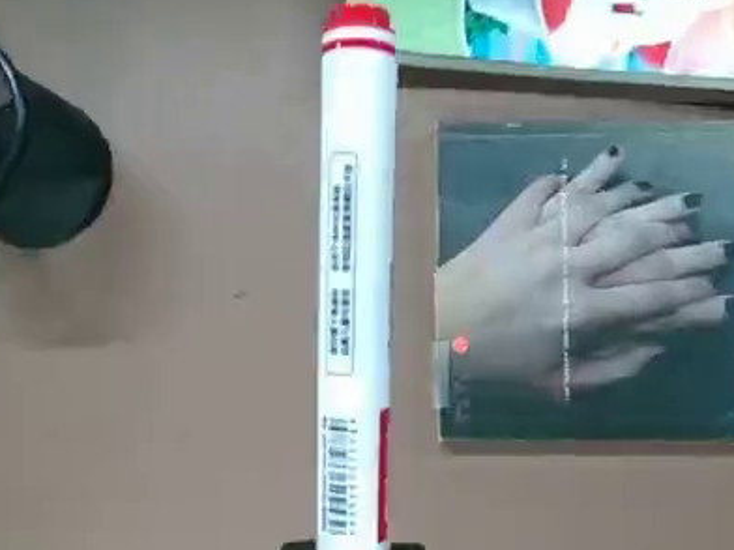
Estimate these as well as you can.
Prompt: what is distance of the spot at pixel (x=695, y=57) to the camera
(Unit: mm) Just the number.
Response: 368

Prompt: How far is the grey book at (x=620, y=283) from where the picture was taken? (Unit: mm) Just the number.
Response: 369

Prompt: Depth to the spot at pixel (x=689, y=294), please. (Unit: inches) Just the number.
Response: 14.4

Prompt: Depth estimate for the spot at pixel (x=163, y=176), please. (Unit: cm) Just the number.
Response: 39.8

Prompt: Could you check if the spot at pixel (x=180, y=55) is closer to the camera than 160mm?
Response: no

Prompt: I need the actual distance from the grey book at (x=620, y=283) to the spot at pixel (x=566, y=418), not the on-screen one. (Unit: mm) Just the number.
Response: 75

